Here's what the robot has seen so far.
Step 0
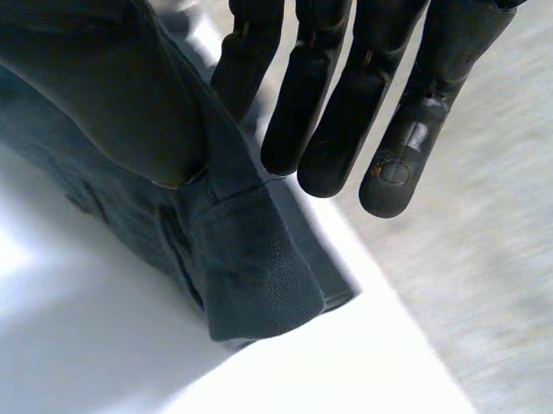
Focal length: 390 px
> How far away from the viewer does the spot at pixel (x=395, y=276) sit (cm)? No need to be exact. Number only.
61
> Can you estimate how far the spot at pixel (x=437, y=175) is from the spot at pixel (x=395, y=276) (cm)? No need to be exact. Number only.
17
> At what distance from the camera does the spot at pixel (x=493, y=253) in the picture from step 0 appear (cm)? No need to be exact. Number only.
55
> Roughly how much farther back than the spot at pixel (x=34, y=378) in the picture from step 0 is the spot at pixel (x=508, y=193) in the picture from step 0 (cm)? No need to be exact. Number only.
37
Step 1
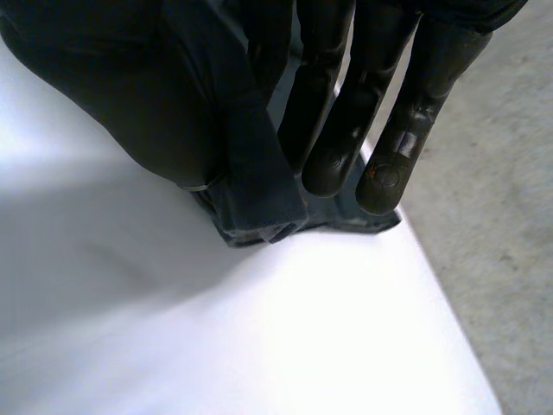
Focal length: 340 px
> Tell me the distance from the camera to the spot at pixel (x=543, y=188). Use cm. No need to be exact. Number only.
47
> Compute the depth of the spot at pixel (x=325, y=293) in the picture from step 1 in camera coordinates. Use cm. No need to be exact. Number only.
28
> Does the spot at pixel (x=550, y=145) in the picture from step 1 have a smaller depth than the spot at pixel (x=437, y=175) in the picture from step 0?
yes
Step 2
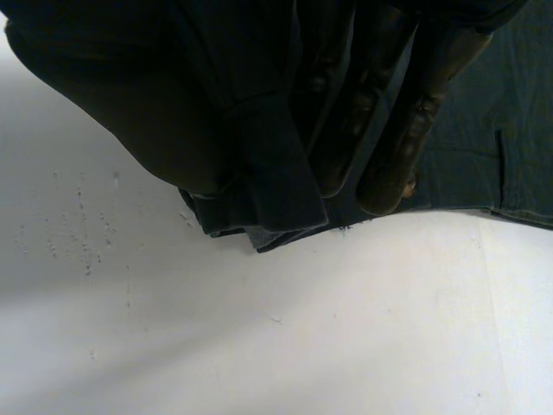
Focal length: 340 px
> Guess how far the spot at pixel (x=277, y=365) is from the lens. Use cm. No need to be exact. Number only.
16
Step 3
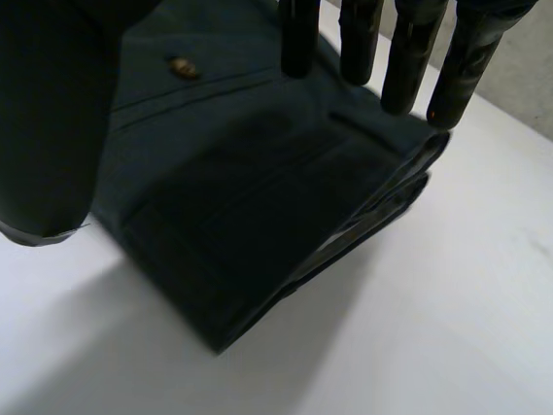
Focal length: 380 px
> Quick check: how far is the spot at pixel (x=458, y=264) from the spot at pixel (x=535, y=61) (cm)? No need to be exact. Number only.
49
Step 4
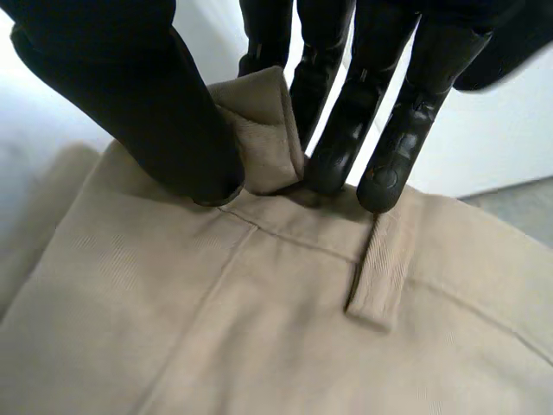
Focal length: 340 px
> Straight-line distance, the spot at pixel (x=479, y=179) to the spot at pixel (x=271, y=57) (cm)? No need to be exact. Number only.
78
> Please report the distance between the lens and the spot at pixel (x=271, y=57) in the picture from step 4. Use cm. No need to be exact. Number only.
14
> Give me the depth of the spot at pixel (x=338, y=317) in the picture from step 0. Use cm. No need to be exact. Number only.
42
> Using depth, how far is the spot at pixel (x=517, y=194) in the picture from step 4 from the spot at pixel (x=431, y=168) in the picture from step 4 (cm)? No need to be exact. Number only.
18
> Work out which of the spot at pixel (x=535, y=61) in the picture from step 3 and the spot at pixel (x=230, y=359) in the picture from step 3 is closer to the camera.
spot at pixel (x=230, y=359) in the picture from step 3
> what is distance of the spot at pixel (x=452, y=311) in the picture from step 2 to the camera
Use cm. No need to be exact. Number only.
21
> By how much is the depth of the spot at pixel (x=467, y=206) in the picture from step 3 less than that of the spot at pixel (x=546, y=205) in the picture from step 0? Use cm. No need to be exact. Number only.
21
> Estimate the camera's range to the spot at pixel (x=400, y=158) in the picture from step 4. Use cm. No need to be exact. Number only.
11
